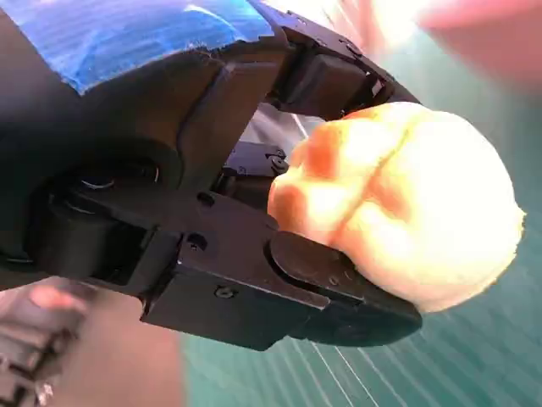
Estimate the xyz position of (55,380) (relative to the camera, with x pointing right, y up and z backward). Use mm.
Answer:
(-1456, -1184, -2233)

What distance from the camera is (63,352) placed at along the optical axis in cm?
251.3

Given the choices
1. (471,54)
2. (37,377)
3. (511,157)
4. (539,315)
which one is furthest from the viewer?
(37,377)

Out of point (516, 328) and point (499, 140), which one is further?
point (499, 140)

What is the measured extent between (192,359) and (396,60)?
1.180 ft

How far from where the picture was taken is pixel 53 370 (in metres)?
2.354

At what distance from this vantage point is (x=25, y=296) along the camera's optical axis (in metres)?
2.474

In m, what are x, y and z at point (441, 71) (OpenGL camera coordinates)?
(0.148, 0.115, -0.283)

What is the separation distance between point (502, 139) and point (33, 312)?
3115mm

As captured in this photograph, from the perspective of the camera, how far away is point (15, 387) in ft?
7.113

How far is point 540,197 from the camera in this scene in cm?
15.4

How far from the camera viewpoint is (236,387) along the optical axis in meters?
0.217

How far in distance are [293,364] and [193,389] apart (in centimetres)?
9.8

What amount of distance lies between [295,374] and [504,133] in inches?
7.35

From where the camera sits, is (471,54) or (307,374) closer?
(307,374)

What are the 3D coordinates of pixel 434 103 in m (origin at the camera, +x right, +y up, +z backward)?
(0.131, 0.082, -0.262)

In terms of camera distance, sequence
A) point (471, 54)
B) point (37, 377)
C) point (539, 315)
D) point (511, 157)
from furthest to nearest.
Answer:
point (37, 377) > point (471, 54) > point (511, 157) > point (539, 315)

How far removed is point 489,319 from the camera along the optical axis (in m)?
0.136

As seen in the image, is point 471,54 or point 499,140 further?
point 471,54

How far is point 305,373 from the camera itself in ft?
0.610

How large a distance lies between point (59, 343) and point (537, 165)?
10.326 ft

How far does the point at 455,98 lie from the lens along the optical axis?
24.7 cm

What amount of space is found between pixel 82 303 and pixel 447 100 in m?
3.050
